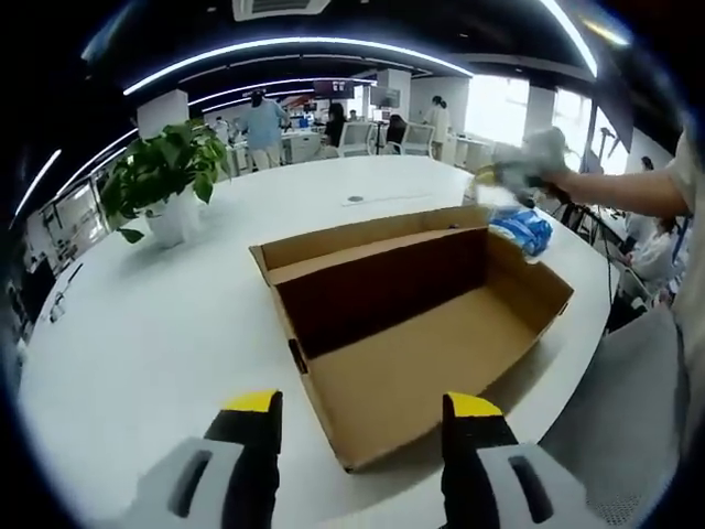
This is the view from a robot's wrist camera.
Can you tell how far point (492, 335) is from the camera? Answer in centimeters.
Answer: It's 25.5 cm away.
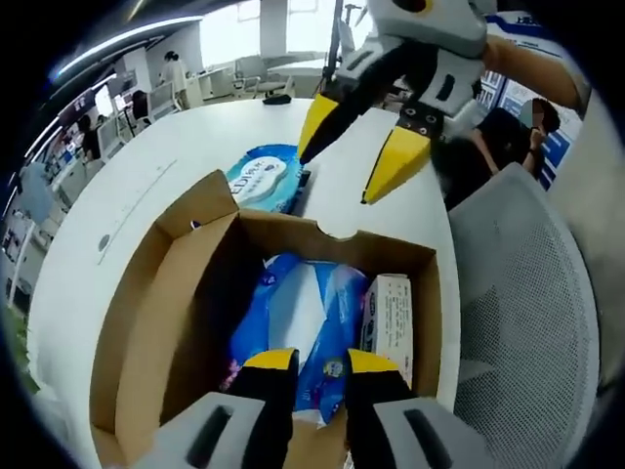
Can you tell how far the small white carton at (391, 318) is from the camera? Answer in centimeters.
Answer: It's 13.2 cm away.
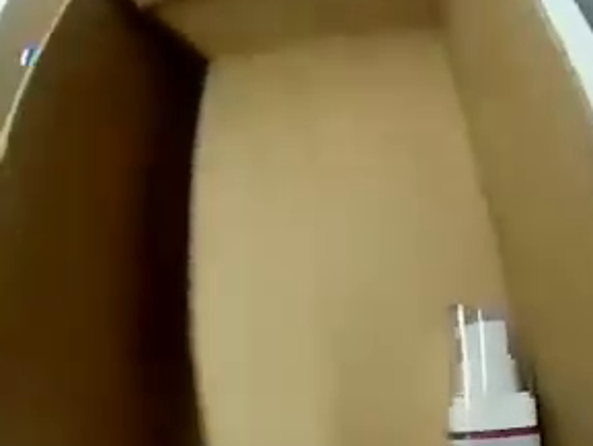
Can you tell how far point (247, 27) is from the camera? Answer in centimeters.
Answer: It's 20.6 cm away.
